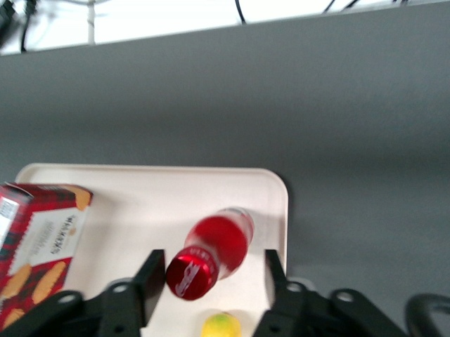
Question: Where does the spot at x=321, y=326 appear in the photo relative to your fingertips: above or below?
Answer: below

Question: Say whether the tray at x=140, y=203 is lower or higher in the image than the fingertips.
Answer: higher

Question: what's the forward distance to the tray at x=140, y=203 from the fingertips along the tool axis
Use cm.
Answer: 19.9 centimetres

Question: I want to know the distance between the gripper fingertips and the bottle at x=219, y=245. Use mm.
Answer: 24 millimetres

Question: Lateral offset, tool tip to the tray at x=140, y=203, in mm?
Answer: left by 106 millimetres

